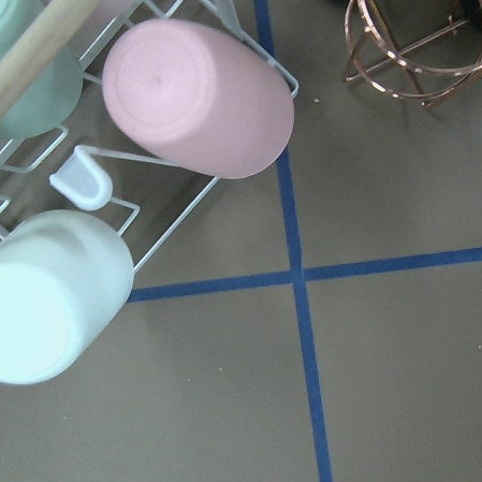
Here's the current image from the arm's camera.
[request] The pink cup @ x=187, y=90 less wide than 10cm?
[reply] yes
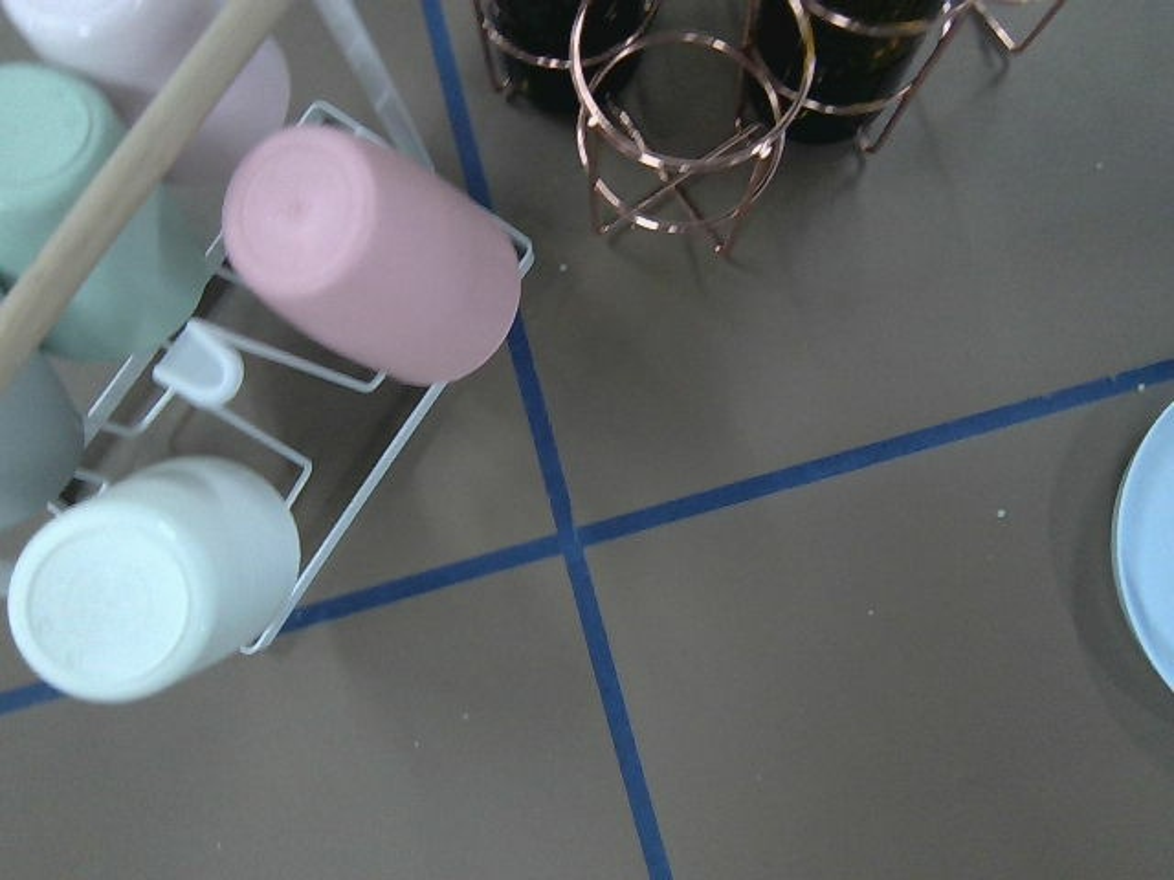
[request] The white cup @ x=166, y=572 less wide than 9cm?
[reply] yes
